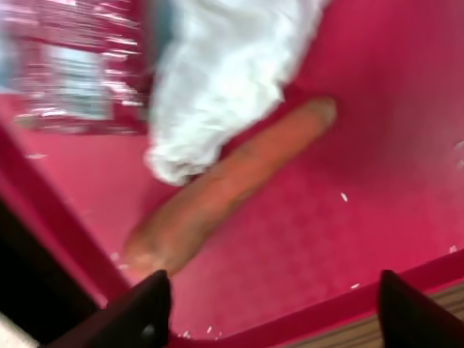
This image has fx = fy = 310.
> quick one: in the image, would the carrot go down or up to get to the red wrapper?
up
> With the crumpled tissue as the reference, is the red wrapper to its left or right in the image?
left
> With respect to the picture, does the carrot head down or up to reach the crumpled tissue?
up
